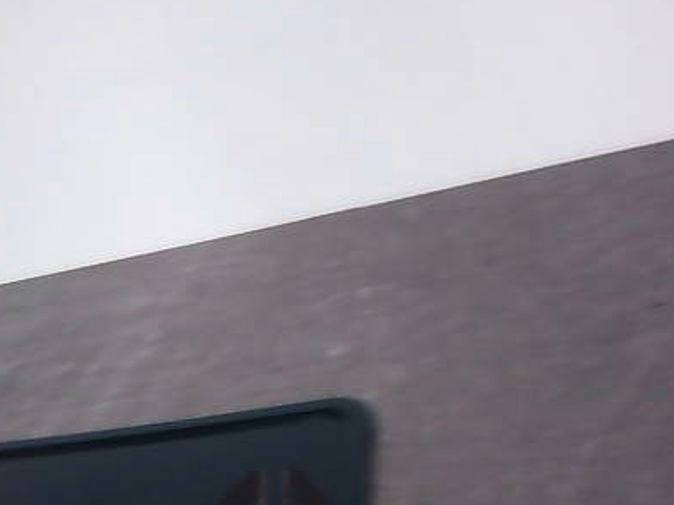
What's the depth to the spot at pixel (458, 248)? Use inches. 24
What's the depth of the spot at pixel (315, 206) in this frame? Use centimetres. 75
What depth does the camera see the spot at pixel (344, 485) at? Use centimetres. 36
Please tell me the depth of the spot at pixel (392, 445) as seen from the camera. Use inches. 15
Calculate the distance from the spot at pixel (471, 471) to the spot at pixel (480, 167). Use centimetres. 42
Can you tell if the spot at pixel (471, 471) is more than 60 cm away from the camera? Nope
